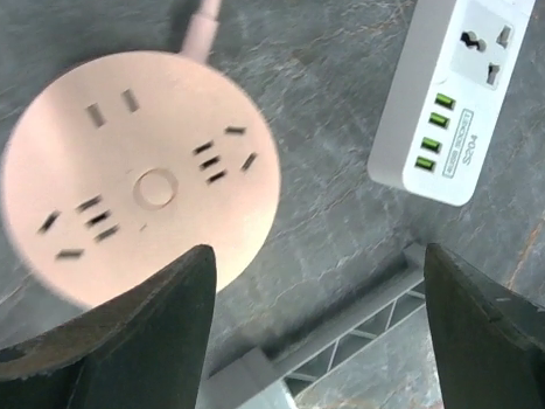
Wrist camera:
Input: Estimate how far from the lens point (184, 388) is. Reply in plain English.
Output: The camera sees point (184, 388) at a depth of 11.8 centimetres.
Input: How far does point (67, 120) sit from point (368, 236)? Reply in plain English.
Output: Between point (368, 236) and point (67, 120), the distance is 15.9 centimetres.
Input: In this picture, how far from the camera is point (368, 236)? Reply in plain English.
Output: The depth of point (368, 236) is 26.9 centimetres.
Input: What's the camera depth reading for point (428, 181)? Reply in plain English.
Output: The camera is separated from point (428, 181) by 23.8 centimetres.
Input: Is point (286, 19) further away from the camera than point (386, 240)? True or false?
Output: False
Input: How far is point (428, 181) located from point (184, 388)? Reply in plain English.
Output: Measured point to point, point (428, 181) and point (184, 388) are 16.2 centimetres apart.
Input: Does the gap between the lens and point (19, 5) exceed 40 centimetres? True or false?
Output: False
